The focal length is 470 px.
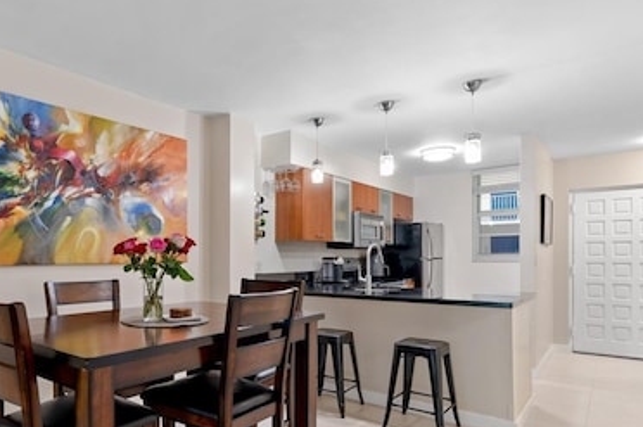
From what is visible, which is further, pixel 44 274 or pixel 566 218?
pixel 566 218

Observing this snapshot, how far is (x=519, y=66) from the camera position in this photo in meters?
3.26

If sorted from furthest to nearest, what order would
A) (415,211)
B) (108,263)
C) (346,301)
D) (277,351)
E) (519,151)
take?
(415,211)
(519,151)
(346,301)
(108,263)
(277,351)

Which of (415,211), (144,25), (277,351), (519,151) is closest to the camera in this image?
(277,351)

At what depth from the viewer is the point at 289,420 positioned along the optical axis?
2365 millimetres

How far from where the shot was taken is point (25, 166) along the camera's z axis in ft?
8.15

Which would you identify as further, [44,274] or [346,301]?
[346,301]

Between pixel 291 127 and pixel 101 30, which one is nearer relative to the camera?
pixel 101 30

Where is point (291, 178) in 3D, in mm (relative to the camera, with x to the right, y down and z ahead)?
(-338, -333, 4837)

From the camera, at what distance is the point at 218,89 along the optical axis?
10.9ft

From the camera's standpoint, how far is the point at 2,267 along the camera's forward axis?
235cm

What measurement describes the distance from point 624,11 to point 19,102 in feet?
10.2

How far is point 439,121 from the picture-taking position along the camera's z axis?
4459 mm

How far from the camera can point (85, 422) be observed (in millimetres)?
1268

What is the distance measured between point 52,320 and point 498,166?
588 cm

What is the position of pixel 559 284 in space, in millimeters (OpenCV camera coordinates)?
(2734, 881, 6169)

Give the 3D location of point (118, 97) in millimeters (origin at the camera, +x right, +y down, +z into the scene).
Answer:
(-1409, -797, 3152)

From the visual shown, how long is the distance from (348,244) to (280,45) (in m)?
3.23

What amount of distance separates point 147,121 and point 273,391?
2.27 meters

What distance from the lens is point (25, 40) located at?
7.91 ft

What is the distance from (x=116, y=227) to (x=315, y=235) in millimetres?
2257

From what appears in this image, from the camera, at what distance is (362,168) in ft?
19.3

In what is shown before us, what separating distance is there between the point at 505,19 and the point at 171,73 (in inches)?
73.4
